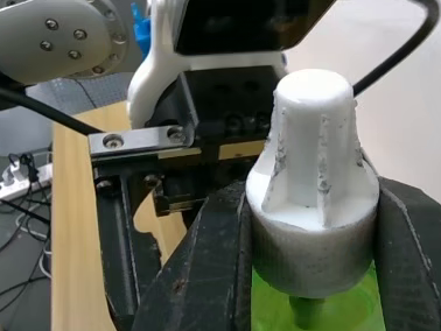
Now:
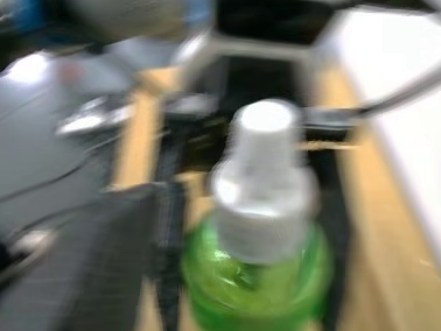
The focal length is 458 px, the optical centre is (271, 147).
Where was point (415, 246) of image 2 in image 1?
hidden
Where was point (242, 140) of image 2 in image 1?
moved
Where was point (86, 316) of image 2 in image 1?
on the gripper
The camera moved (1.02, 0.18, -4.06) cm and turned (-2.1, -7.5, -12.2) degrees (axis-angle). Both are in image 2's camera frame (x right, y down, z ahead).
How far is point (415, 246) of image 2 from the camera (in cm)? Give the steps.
Match in image 1: hidden, so can't triangulate
Estimated depth ≈ 41.3 cm
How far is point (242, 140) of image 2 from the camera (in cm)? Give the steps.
Match in image 1: it moved, so can't triangulate
Estimated depth ≈ 11.5 cm
